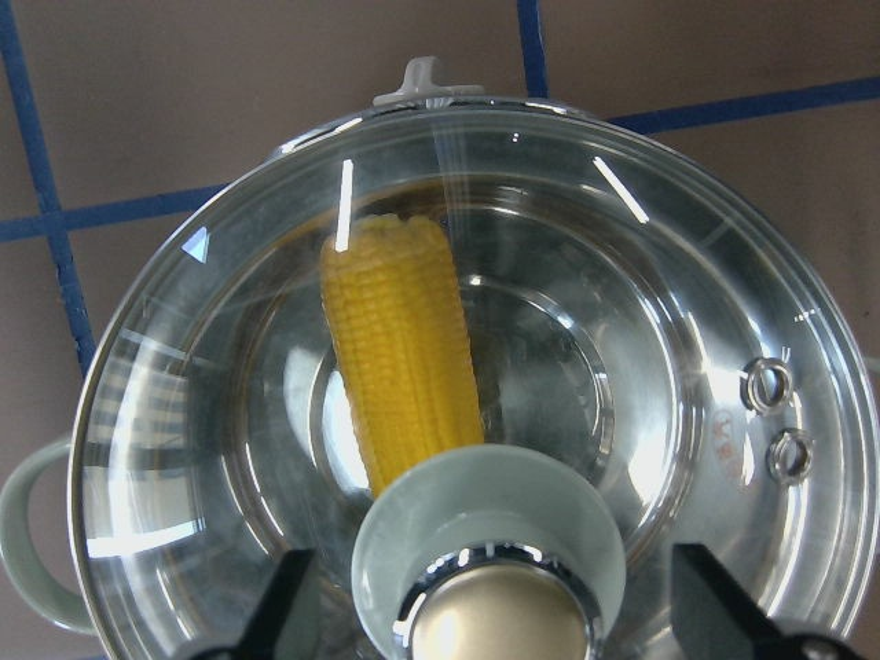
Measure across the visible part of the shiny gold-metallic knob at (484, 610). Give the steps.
Physical span ≈ 3.8 cm
Opposite edges: (418, 610), (580, 610)
Span in the image = 580 - 418 = 162 px
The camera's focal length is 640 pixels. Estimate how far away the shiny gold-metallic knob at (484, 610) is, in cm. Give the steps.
Depth = focal length × physical span / span in the image = 640 × 3.8 / 162 = 15.0 cm
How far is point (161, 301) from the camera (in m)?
0.194
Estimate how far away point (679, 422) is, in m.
0.259
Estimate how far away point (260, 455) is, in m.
0.269
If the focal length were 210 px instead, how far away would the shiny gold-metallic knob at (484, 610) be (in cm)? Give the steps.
Depth = focal length × physical span / span in the image = 210 × 3.8 / 162 = 4.9 cm
